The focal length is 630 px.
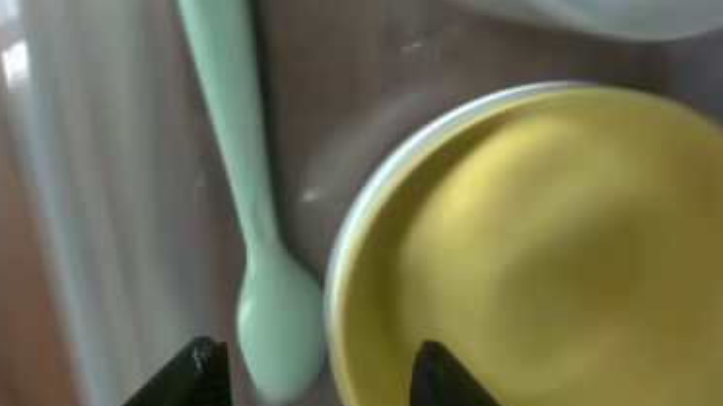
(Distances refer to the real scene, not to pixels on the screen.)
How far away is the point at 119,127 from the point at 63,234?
4.2 centimetres

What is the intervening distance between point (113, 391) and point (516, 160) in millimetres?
162

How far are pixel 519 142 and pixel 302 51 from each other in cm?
7.5

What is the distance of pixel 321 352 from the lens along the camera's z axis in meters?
0.23

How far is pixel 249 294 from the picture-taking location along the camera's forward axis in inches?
8.35

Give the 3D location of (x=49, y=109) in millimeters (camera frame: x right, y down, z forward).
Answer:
(-102, -30, 197)

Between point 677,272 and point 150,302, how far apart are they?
16.7 cm

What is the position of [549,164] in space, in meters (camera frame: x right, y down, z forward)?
(0.054, -0.012, 0.187)

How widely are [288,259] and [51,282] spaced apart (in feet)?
0.27

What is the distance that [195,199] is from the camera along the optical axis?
8.36 inches

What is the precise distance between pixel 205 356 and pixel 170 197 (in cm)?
13.1

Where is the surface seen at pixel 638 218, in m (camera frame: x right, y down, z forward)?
(0.079, 0.004, 0.188)

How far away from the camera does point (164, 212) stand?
0.21 m

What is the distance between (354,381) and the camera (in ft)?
0.56

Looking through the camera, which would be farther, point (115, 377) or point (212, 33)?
point (115, 377)

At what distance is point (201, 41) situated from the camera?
196 mm

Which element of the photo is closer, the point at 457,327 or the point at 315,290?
the point at 457,327

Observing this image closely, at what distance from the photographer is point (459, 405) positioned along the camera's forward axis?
76mm

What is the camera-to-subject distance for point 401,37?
0.21 meters

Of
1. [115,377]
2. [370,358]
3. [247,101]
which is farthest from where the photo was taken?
[115,377]

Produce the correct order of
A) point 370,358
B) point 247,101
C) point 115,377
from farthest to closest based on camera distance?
point 115,377
point 247,101
point 370,358

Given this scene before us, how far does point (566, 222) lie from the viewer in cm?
19.3
